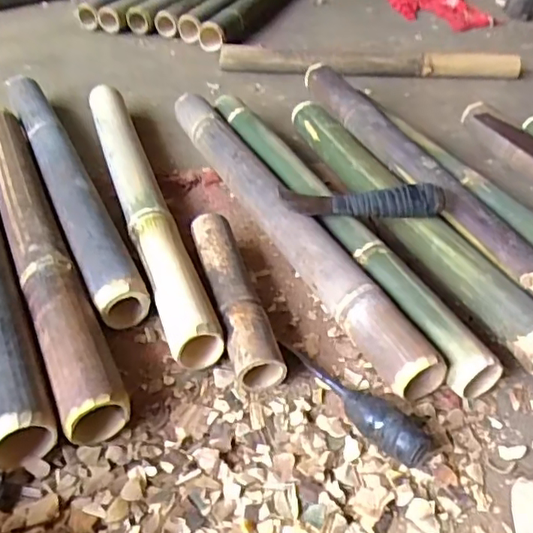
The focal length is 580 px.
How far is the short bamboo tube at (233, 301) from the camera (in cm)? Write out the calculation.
Endpoints: (205, 213), (266, 388)
Physical span: about 21.1 cm
Span in the image = sqrt((266 - 205)^2 + (388 - 213)^2) = 185 px
Distance = focal length * physical span / span in the image = 580 * 21.1 / 185 = 66.2 cm
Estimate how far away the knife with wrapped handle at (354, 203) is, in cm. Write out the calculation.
Endpoints: (281, 199), (447, 199)
Physical span: about 21.1 cm
Span in the image = 447 - 281 = 166 px
Distance = focal length * physical span / span in the image = 580 * 21.1 / 166 = 73.7 cm
